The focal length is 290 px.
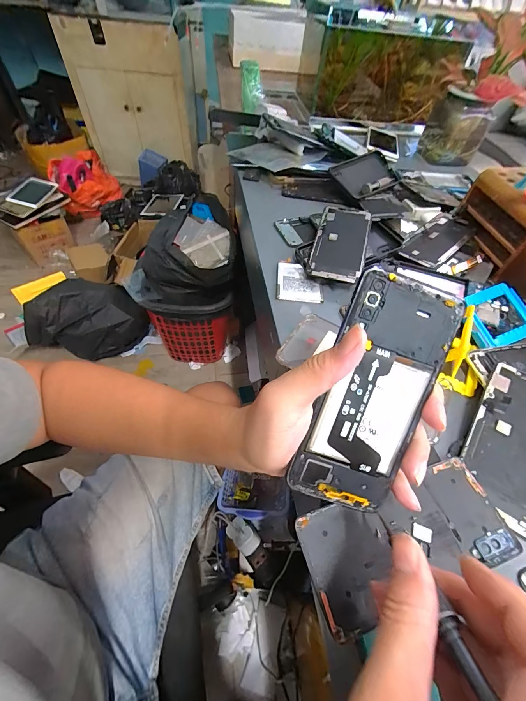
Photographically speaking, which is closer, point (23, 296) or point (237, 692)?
point (237, 692)

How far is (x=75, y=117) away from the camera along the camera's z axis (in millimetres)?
1928

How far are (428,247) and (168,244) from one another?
61.2cm

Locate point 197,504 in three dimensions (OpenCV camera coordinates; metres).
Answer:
(-0.103, 0.243, 0.462)

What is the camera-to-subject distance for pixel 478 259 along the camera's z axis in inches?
15.71

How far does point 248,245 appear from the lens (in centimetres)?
81.3

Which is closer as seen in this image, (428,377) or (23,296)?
(428,377)

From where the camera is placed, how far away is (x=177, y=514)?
43.5 centimetres

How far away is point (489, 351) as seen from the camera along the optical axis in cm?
33.1

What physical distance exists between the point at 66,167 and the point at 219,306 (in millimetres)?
1204

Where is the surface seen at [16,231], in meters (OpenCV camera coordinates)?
(-1.099, -0.532, 1.301)

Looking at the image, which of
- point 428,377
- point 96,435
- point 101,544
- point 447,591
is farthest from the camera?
point 101,544

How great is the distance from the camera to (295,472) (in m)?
0.206

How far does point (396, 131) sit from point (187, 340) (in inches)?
33.31

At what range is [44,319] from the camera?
1019mm

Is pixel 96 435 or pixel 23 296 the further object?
pixel 23 296

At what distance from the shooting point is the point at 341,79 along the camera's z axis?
26.57 inches

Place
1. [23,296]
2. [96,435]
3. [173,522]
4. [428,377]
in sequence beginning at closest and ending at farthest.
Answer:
[428,377] < [96,435] < [173,522] < [23,296]

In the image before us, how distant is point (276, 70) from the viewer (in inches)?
37.59

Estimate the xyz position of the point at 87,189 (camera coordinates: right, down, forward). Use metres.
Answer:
(-0.949, -0.873, 1.580)

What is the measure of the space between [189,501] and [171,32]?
1516mm

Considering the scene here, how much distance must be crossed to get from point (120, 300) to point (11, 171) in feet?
5.858

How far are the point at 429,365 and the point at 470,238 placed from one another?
34.9 cm
